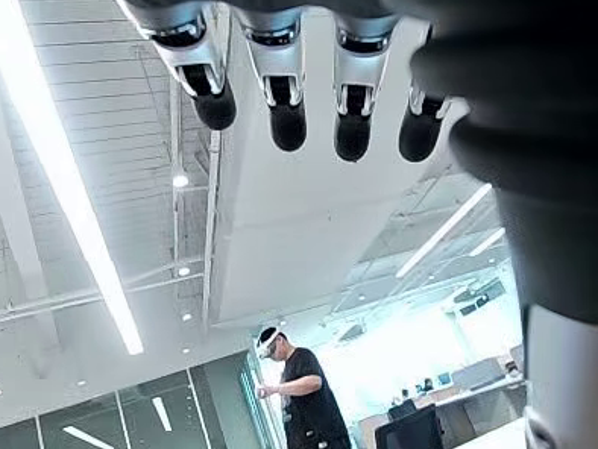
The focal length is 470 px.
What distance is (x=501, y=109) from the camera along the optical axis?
5.8cm

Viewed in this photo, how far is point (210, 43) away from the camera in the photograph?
138mm

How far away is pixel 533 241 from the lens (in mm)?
61

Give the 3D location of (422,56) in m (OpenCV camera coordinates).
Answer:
(0.017, -0.022, 0.065)

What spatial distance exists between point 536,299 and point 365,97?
128 millimetres

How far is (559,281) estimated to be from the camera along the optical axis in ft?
0.198

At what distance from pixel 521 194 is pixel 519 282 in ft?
0.053

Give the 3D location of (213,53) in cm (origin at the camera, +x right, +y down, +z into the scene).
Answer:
(-2.5, -5.0, 14.7)

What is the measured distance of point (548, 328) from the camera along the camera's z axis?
0.065 m

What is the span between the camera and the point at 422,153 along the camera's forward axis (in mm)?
193

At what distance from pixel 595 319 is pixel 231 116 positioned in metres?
0.157

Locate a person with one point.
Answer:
(310, 410)

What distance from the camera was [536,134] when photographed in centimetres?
5.5

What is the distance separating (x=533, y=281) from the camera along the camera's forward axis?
0.212 feet
